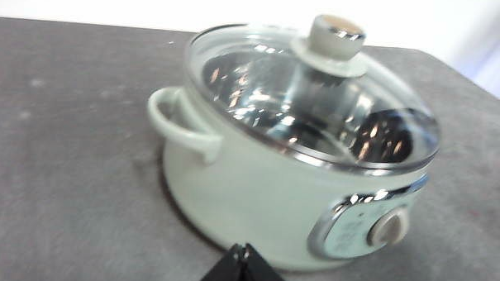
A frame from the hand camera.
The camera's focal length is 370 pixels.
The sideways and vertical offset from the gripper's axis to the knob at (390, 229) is 11.9 cm right and 7.0 cm down.
